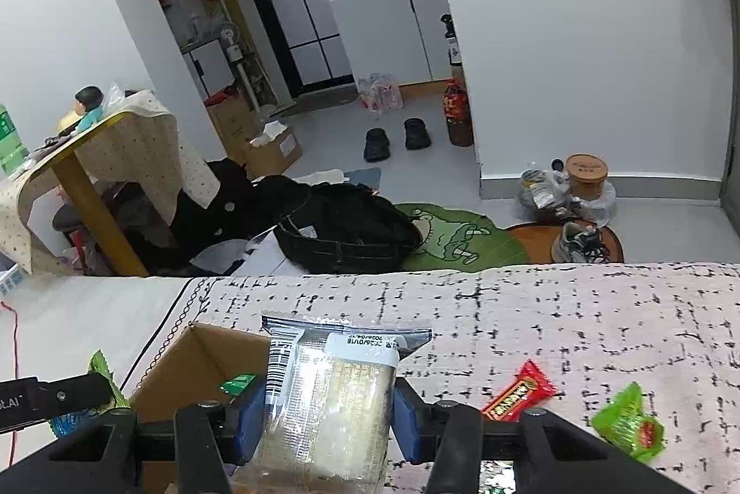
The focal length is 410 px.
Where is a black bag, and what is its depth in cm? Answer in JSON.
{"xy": [362, 236], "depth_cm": 111.8}
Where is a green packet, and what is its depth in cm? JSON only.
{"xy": [624, 424], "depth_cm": 21.9}
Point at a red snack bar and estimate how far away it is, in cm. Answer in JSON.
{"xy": [532, 386], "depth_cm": 28.7}
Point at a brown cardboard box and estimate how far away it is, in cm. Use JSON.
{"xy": [234, 121], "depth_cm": 186.6}
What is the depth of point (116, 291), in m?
0.65
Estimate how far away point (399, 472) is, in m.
0.29
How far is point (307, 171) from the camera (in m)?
1.91
